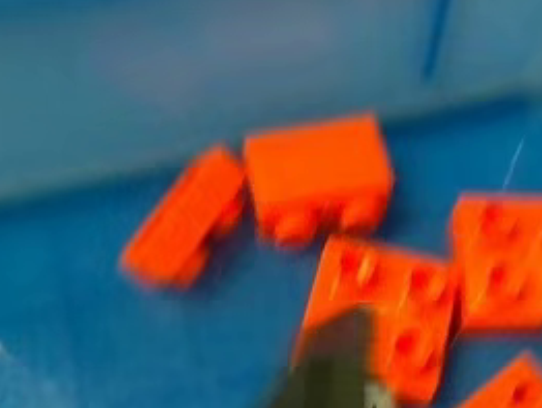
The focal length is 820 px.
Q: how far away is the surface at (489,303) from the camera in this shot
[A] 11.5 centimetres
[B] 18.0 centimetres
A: B
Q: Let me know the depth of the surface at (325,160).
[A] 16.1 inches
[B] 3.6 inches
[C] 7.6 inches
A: C
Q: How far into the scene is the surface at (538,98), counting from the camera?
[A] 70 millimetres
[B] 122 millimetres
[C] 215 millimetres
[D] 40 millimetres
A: C
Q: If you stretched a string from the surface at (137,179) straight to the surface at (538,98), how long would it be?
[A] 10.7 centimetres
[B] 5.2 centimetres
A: A
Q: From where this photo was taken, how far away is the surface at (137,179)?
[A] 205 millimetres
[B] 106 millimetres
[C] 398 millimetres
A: A
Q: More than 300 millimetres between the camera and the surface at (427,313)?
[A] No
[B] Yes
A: A
